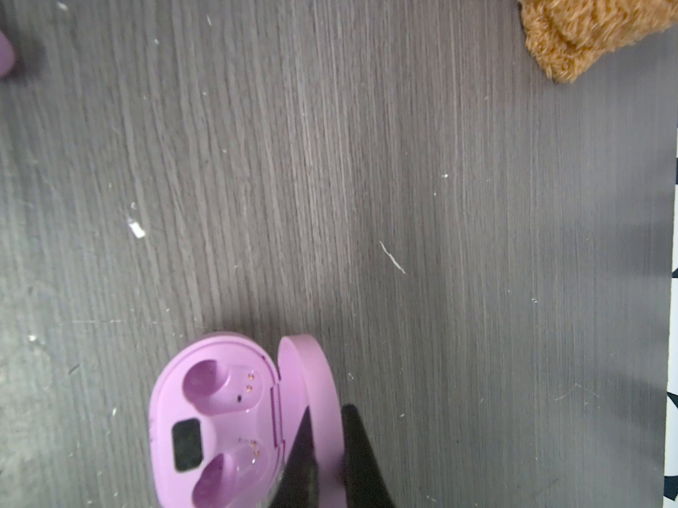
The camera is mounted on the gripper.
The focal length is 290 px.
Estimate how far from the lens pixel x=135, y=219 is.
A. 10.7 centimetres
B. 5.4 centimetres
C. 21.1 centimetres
A
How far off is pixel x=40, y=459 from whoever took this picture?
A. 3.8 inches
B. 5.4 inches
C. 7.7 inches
A
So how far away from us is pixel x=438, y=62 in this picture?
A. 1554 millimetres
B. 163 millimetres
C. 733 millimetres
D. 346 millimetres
B
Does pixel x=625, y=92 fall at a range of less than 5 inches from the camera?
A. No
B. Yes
A
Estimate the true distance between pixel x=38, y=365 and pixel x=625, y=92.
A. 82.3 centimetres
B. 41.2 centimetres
B
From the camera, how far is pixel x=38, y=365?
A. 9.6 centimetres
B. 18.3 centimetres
A
